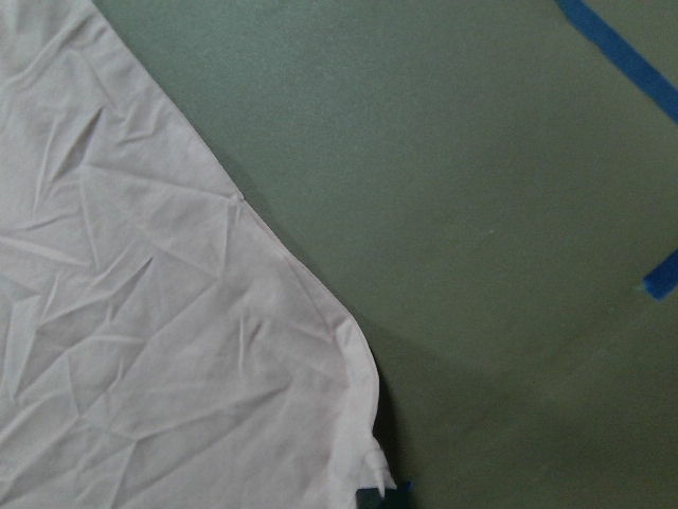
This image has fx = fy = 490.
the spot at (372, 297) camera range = 201 mm
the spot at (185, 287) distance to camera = 212 mm
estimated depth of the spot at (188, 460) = 204 mm
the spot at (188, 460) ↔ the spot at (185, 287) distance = 72 mm
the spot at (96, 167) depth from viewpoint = 224 mm
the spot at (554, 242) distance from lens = 194 mm
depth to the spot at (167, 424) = 207 mm
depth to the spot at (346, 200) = 208 mm
